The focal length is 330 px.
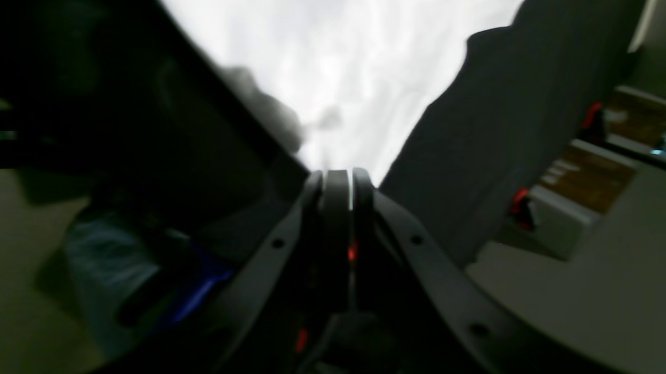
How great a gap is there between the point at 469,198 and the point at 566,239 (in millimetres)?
1471

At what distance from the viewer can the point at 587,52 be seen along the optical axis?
43.7cm

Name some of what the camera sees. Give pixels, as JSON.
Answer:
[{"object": "white cloth", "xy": [346, 62]}]

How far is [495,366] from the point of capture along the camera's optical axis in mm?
49

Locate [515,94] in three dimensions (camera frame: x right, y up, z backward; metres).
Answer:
(0.194, 0.098, -0.348)

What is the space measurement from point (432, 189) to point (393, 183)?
0.071m

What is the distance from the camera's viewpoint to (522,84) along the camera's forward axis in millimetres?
350

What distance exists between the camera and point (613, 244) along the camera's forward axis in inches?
60.86

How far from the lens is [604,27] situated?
1.423 ft

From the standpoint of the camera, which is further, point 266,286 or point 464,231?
point 464,231

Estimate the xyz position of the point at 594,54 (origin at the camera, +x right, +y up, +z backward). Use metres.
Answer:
(0.374, 0.190, -0.460)

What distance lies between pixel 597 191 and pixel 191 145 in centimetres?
181.7

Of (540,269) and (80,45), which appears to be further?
(540,269)

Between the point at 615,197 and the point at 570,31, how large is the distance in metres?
1.470

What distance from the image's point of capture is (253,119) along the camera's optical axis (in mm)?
153

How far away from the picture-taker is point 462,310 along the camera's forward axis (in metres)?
0.059

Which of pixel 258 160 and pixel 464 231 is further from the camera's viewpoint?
pixel 464 231

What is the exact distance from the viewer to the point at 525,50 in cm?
31.3
